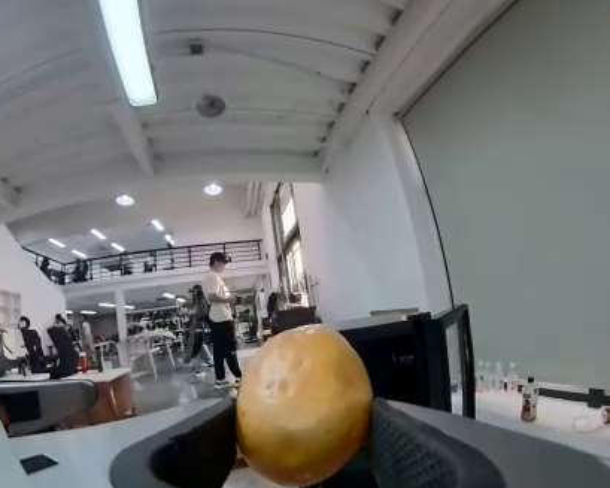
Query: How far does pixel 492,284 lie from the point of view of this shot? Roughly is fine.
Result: 1.2 meters
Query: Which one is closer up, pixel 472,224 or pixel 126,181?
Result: Pixel 472,224
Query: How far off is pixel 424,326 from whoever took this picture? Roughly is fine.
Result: 0.5 meters
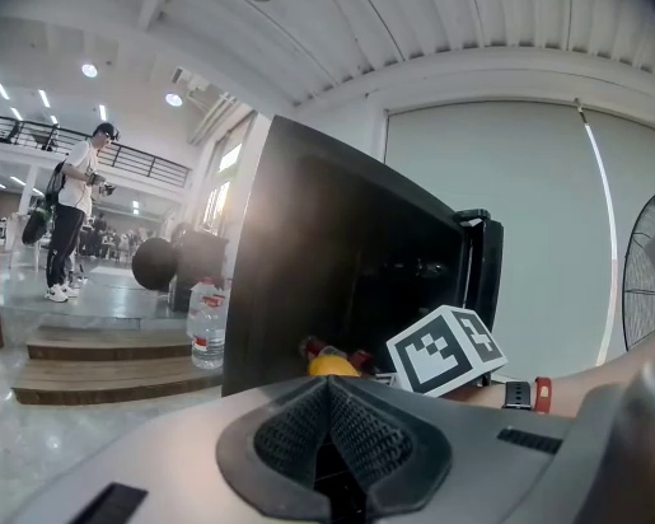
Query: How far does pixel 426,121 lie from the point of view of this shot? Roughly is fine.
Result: 1.5 meters
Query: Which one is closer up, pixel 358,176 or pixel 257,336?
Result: Pixel 257,336
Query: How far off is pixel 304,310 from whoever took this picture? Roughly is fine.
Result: 0.5 meters
